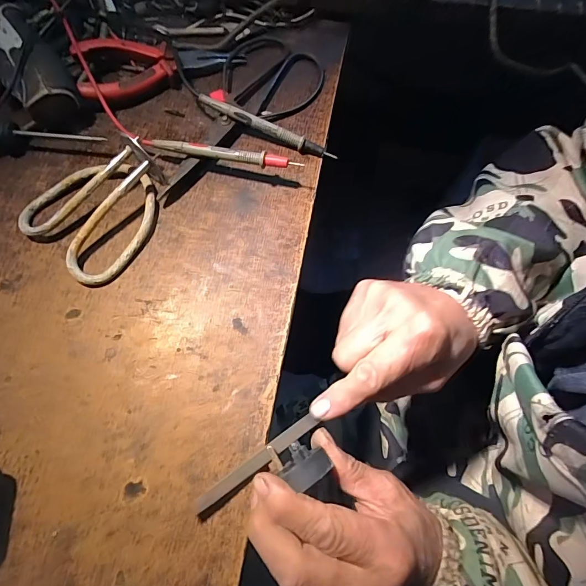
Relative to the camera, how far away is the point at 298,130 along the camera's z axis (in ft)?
1.152

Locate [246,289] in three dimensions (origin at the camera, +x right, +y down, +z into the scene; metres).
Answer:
(-0.035, -0.002, 0.292)

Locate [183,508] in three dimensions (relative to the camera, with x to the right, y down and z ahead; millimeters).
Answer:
(-67, 131, 237)

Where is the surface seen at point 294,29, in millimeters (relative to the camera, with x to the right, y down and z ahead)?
(1, -267, 395)

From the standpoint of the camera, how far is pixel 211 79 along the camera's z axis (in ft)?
1.212

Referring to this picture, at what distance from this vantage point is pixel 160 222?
309 millimetres

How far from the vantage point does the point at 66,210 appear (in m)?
0.289

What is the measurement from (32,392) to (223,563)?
6.44 inches

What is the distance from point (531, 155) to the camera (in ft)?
1.260

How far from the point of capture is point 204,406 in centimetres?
26.0

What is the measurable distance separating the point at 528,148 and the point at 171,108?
346 mm

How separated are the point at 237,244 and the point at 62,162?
16.7 cm

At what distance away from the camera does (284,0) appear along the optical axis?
0.379 metres

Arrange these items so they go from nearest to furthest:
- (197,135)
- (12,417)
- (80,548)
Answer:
(80,548) → (12,417) → (197,135)

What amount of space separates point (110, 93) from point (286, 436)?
315mm

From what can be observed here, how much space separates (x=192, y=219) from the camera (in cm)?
31.1

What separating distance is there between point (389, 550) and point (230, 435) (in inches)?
4.43

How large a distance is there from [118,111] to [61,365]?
226 millimetres

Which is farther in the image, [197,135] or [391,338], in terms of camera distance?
[197,135]

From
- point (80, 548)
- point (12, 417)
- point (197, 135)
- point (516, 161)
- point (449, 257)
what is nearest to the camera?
point (80, 548)

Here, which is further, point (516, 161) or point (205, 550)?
point (516, 161)

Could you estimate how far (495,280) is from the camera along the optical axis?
0.273 metres

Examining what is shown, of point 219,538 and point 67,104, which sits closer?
point 219,538
